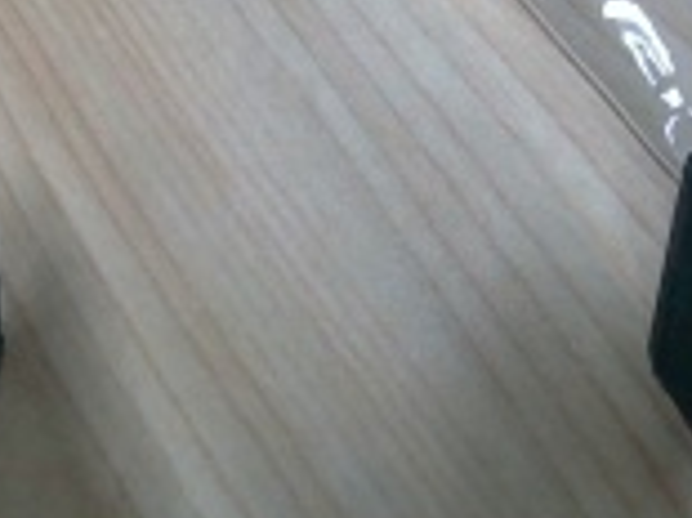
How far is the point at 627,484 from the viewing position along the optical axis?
0.10 m

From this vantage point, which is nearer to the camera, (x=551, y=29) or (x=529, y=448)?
(x=529, y=448)

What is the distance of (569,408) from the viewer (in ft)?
0.35

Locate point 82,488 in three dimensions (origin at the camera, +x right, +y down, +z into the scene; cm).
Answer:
(-2.6, 2.3, 9.7)

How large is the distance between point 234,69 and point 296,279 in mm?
29

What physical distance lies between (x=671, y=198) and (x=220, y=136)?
5.3 cm

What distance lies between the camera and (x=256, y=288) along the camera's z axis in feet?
0.35

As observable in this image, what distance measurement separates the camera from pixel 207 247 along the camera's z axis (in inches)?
4.29

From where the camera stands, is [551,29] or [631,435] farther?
[551,29]

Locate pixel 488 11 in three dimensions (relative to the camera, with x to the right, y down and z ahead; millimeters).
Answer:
(18, -32, 126)

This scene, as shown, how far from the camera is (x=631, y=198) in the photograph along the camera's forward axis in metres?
0.12

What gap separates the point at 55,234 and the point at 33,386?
0.69 inches

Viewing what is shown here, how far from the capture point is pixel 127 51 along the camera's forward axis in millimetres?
118

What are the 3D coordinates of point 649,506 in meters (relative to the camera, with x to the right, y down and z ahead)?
(0.030, 0.024, 0.103)

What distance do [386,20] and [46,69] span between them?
0.143 feet

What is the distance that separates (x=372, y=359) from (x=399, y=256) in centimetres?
1.2

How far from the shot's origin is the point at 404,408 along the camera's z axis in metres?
0.10

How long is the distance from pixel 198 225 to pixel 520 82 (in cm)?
4.4

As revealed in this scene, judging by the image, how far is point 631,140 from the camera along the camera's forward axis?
0.12m

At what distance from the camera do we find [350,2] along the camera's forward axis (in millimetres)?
125
